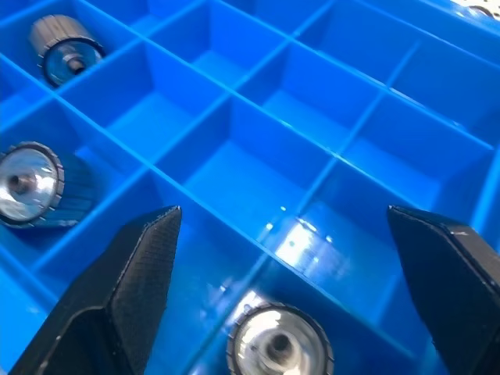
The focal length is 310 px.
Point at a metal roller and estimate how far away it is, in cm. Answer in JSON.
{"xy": [45, 187], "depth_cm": 11.9}
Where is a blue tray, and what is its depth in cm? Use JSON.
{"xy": [337, 83], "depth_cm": 16.3}
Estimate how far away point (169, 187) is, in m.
0.119
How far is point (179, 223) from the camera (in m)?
0.101
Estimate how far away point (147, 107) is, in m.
0.175
